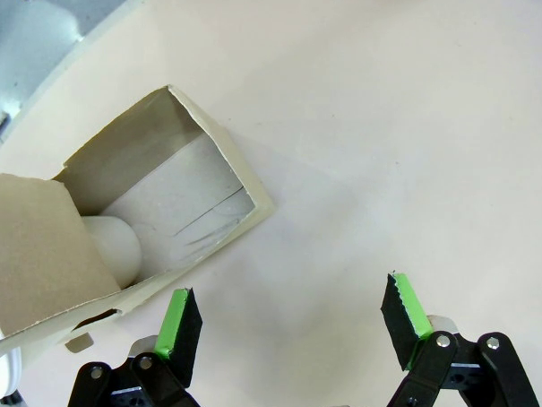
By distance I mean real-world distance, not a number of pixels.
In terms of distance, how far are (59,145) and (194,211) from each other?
0.558 ft

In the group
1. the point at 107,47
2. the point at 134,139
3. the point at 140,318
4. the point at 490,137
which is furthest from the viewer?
the point at 107,47

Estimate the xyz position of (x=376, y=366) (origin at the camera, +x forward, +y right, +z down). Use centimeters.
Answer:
(22.3, 8.2, 12.6)

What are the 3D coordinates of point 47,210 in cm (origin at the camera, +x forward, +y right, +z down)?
(14.4, -11.8, 0.3)

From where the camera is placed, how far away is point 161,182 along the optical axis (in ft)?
0.84

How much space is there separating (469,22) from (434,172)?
0.15 metres

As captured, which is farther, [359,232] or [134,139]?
[359,232]

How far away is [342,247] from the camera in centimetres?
23.3

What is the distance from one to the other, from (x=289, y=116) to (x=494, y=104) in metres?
0.18

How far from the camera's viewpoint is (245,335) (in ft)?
0.79

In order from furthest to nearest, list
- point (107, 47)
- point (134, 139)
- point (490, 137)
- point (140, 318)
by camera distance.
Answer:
point (107, 47) → point (140, 318) → point (490, 137) → point (134, 139)

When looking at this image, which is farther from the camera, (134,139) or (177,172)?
(177,172)

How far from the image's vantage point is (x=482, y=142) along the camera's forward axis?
0.22 meters

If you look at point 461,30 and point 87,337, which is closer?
point 461,30

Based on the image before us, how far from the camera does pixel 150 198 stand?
0.846 ft

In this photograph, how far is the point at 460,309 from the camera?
0.708 feet

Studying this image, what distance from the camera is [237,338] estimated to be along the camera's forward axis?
0.787 ft

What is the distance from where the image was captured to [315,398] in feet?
0.75

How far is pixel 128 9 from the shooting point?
27.9cm

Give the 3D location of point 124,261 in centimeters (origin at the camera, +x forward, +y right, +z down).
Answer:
(22.3, -11.0, 4.3)

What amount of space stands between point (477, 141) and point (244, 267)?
0.697 feet

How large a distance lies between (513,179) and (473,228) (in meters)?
0.06

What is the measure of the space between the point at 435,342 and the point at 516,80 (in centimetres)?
26.5
